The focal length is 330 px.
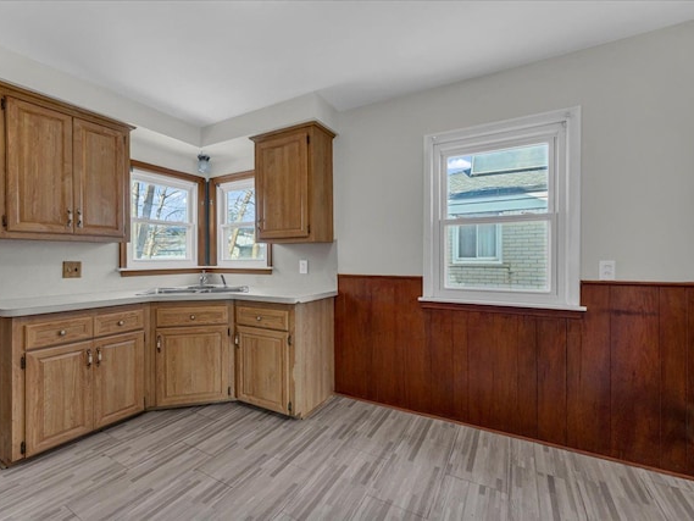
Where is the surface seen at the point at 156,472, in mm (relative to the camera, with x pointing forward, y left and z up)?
(1792, 1055, -1174)

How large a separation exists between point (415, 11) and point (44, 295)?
3003 mm

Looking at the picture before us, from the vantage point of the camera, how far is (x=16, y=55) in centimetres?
192

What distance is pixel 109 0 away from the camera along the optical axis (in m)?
1.57

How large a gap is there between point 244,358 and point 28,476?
1320mm

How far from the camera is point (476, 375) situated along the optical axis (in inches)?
92.6

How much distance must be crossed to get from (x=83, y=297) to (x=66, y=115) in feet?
4.12

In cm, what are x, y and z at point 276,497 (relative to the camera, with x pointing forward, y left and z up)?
(165, 36, -118)

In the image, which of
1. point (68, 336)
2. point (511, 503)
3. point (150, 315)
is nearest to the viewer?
point (511, 503)

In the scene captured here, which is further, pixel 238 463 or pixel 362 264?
pixel 362 264

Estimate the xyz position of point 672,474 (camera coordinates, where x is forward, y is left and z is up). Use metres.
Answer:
(1.88, -1.76, -1.16)

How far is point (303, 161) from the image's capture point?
2604mm

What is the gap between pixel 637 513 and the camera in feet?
5.28

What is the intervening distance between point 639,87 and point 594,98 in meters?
0.20

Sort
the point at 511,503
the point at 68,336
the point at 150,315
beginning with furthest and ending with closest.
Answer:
1. the point at 150,315
2. the point at 68,336
3. the point at 511,503

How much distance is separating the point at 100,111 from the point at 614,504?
3845 millimetres

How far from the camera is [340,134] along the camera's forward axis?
9.26 feet

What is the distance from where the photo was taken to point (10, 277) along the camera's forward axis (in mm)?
2140

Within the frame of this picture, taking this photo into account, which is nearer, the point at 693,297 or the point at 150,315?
the point at 693,297

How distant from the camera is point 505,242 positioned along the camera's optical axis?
7.58ft

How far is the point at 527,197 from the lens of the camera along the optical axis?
2238 millimetres

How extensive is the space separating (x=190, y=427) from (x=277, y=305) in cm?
103

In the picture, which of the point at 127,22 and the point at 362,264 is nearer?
the point at 127,22
